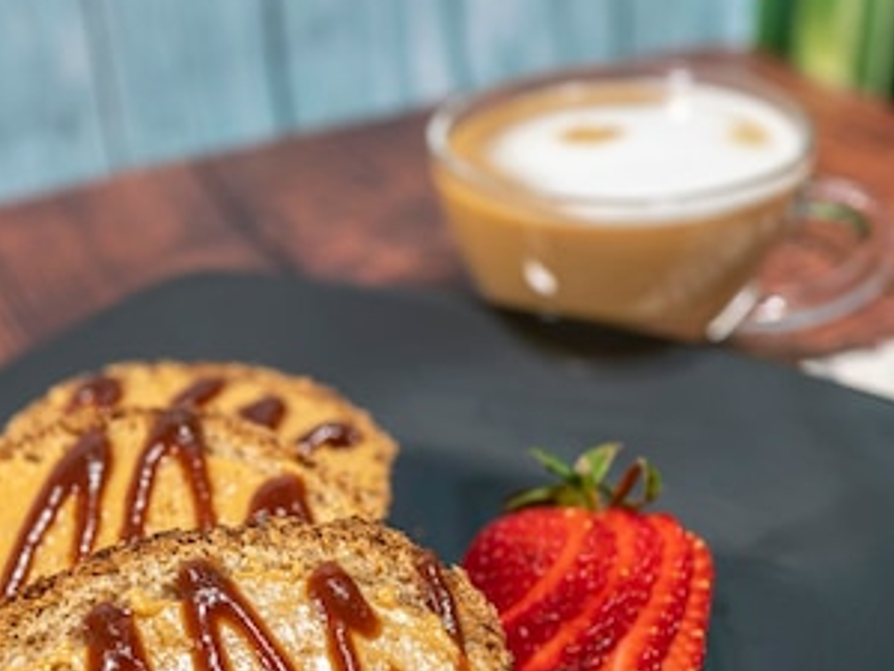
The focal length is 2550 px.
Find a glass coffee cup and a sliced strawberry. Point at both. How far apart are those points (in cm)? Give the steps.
Glass coffee cup: pixel (654, 207), depth ≈ 54.3 cm
Sliced strawberry: pixel (597, 594), depth ≈ 43.9 cm
Difference in the image plane ≈ 8.6 cm
Depth difference = 54.3 - 43.9 = 10.4 cm
Straight-line distance = sqrt(difference in the image plane^2 + depth difference^2) = sqrt(8.6^2 + 10.4^2) = 13.5 cm
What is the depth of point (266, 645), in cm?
39.8
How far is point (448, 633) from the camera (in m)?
0.409
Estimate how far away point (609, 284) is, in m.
0.563
